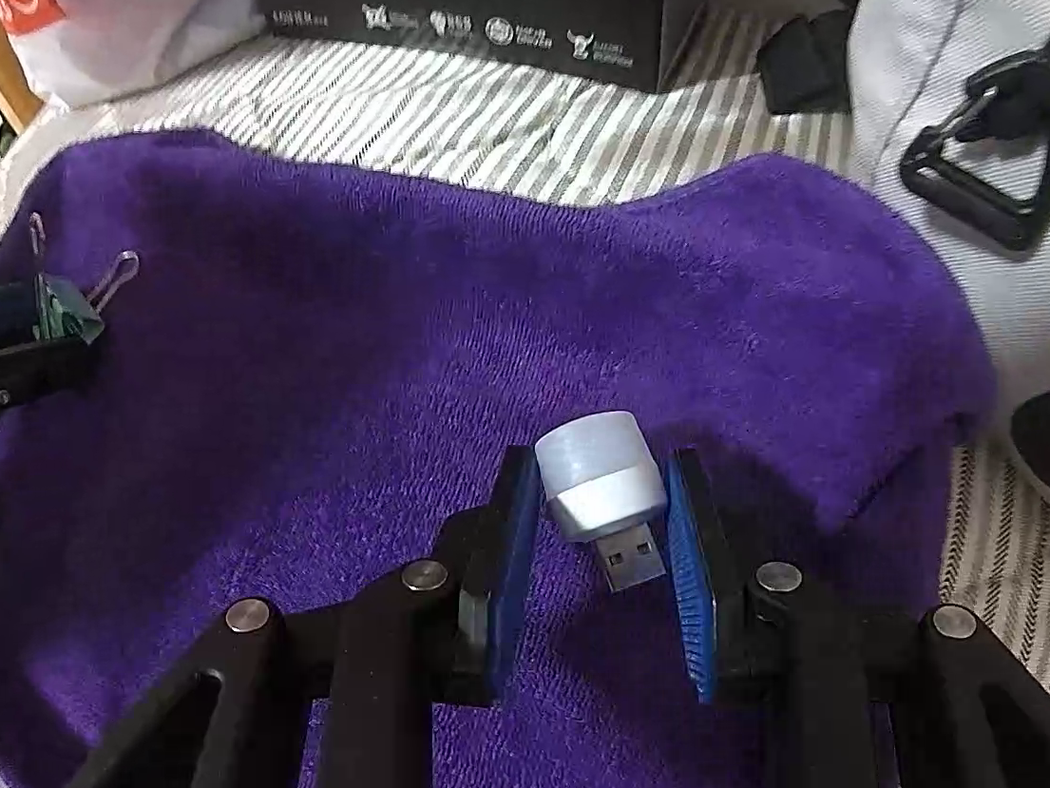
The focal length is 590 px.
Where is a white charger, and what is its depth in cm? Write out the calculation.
Pixel: (602, 482)
Opposite edges: (555, 521), (662, 482)
Apparent size = sqrt((662 - 555)^2 + (521 - 482)^2) = 114 px
Actual size ≈ 2.2 cm
Distance = focal length * actual size / apparent size = 590 * 2.2 / 114 = 11.4 cm
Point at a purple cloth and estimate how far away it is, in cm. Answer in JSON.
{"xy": [329, 353], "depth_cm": 15.0}
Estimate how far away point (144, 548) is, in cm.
11.9
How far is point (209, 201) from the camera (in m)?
0.154
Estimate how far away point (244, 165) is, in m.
0.148
